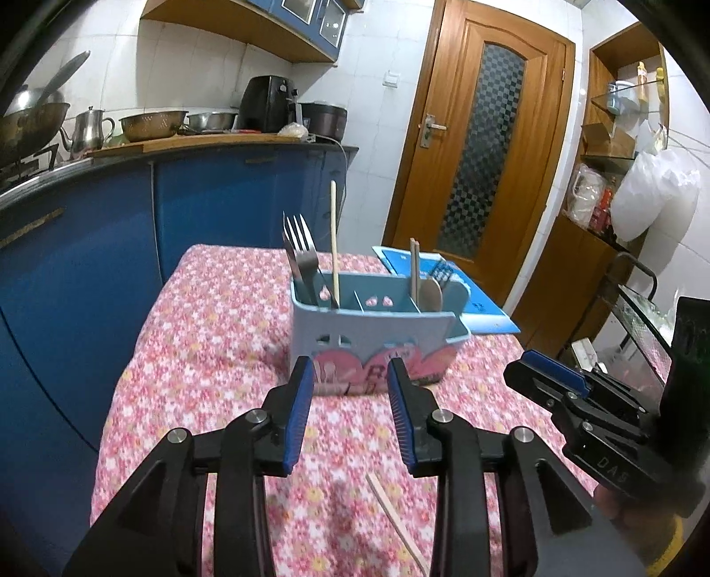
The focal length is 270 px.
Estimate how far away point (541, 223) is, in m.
1.256
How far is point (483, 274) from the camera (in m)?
1.499
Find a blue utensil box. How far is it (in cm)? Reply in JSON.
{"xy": [351, 343], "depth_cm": 23.2}
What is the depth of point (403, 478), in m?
0.197
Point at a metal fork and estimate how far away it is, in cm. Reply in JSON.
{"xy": [297, 231], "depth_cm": 24.9}
